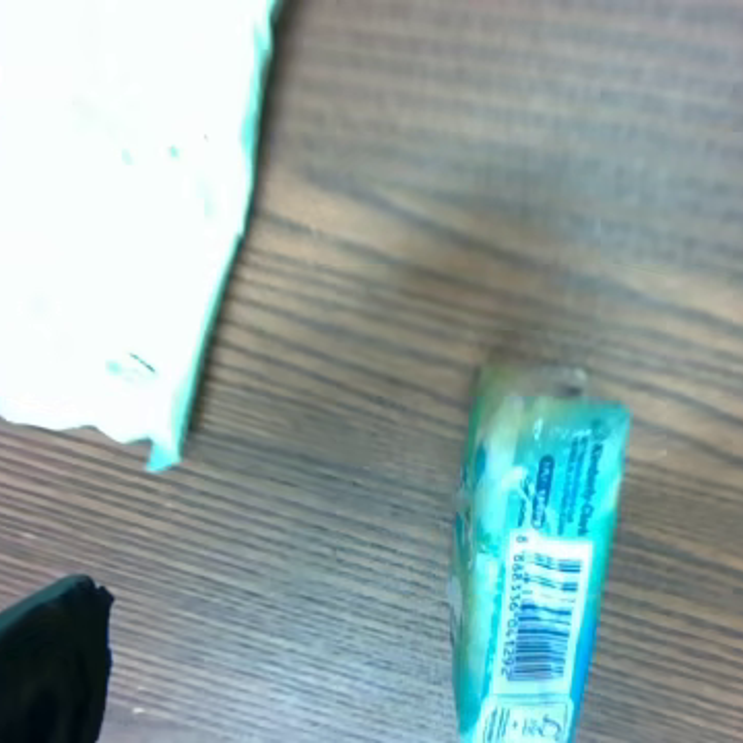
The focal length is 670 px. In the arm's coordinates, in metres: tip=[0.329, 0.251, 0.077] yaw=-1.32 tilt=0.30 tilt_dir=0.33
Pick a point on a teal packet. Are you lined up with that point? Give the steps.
Teal packet: pixel (543, 446)
Where the gripper would land: (467, 527)
Offset right in the image ≈ 0.014 m
Offset up in the image ≈ 0.017 m
Image right, in the arm's axes = (cos(yaw), sin(yaw)) = (cos(-1.32), sin(-1.32)) = (0.248, -0.969)
Image up, in the arm's axes = (-sin(yaw), cos(yaw)) = (0.969, 0.248)
Move = offset right * image right + offset up * image up = 0.014 * (0.248, -0.969) + 0.017 * (0.969, 0.248) = (0.020, -0.009) m
New position = tip + move = (0.329, 0.251) + (0.020, -0.009) = (0.349, 0.242) m
Length of the move = sqrt(0.020^2 + (-0.009)^2) = 0.022 m
Lined up (within 0.02 m)? 0.022 >= 0.02, so no
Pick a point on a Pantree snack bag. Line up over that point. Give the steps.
Pantree snack bag: pixel (71, 153)
Where the gripper would land: (467, 527)
Offset right in the image ≈ -0.090 m
Offset up in the image ≈ 0.075 m
Image right, in the arm's axes = (cos(yaw), sin(yaw)) = (cos(-1.32), sin(-1.32)) = (0.248, -0.969)
Image up, in the arm's axes = (-sin(yaw), cos(yaw)) = (0.969, 0.248)
Move = offset right * image right + offset up * image up = -0.090 * (0.248, -0.969) + 0.075 * (0.969, 0.248) = (0.050, 0.106) m
New position = tip + move = (0.329, 0.251) + (0.050, 0.106) = (0.379, 0.357) m
Length of the move = sqrt(0.050^2 + 0.106^2) = 0.117 m
Lined up already (within 0.02 m)? 0.117 >= 0.02, so no
